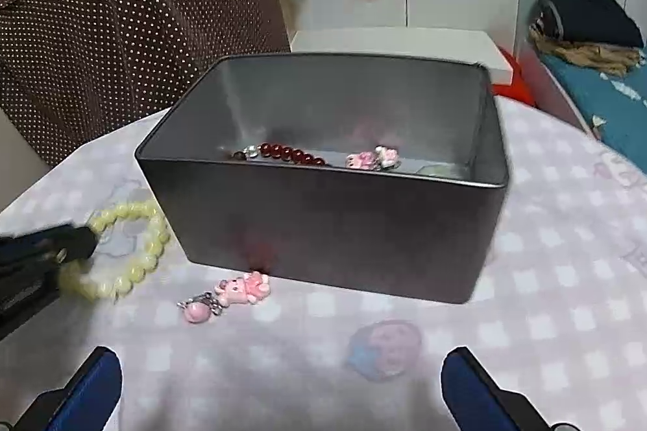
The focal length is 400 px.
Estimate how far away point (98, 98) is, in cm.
64.0
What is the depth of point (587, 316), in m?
0.140
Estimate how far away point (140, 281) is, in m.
0.198
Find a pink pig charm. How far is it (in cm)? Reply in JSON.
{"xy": [250, 286], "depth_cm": 18.0}
